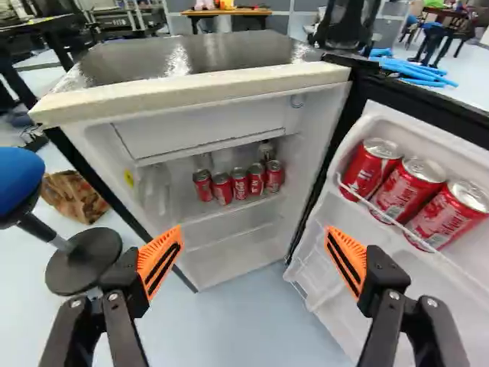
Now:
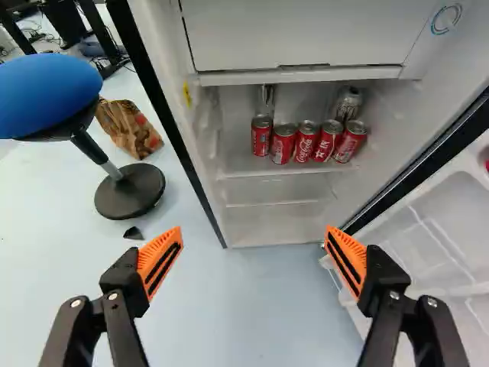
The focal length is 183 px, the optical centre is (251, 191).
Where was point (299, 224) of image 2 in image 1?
[260, 248]
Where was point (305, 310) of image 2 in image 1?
[280, 327]
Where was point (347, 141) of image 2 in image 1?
[270, 177]
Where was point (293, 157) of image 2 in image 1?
[235, 197]
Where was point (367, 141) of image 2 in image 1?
[285, 173]
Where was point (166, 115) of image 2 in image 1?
[111, 198]
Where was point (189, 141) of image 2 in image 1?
[136, 212]
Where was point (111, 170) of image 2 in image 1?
[60, 244]
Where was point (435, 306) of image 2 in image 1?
on the gripper
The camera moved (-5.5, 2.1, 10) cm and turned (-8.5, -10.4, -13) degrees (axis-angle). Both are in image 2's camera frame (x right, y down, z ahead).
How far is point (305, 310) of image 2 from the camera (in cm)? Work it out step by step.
In image 1: (280, 327)
Lens distortion: small
Without the rotation = (280, 327) rotated by (8.5, 10.4, 13) degrees = (284, 298)
Disparity in x = 284 - 305 = -21 px
Pixels from centre = 284 - 251 = 33 px
Depth = (focal length * move right - pixels from centre * move ahead) / disparity = (183 * (-5.5) - 33 * 10) / (-21) = (-1006.5 - 330) / (-21) = -1336.5 / (-21) = 63.6 cm
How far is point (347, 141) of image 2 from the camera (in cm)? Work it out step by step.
In image 1: (270, 177)
Lens distortion: small
Without the rotation = (270, 177) rotated by (8.5, 10.4, 13) degrees = (311, 157)
Disparity in x = 311 - 347 = -36 px
Pixels from centre = 311 - 251 = 60 px
Depth = (focal length * move right - pixels from centre * move ahead) / disparity = (183 * (-5.5) - 60 * 10) / (-36) = (-1006.5 - 600) / (-36) = -1606.5 / (-36) = 44.6 cm
